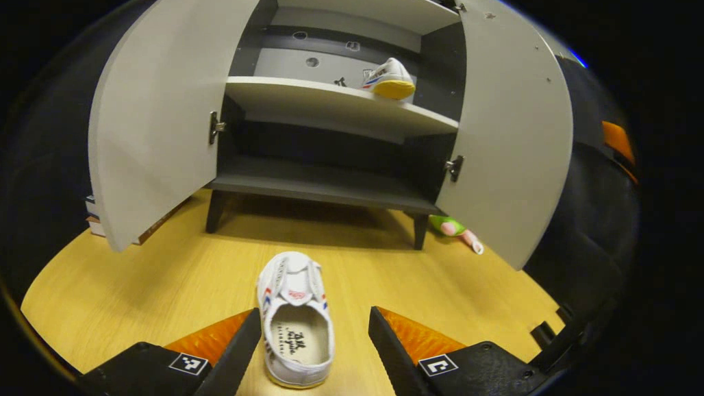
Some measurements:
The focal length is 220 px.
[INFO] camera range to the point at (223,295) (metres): 0.23
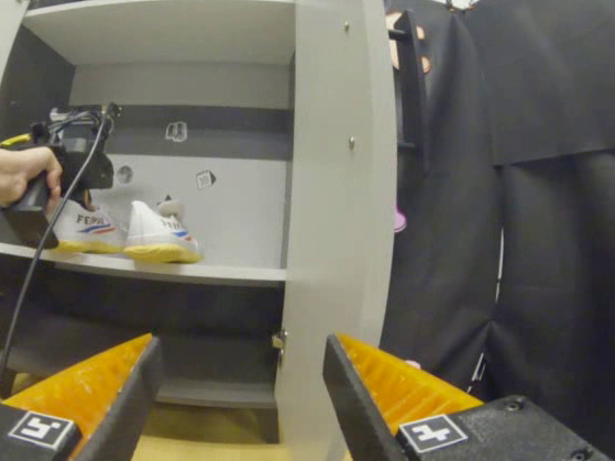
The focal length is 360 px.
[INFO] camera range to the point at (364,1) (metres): 0.19
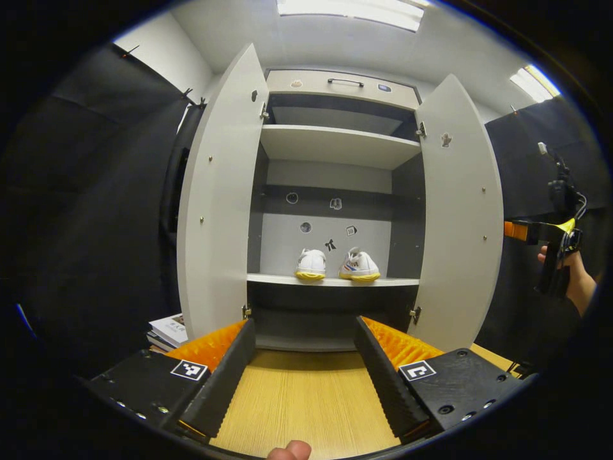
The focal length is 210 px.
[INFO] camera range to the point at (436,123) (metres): 0.38
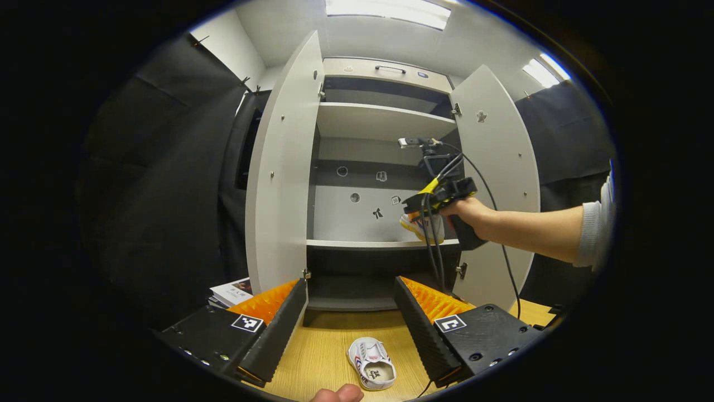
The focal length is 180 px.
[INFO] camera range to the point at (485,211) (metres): 0.22
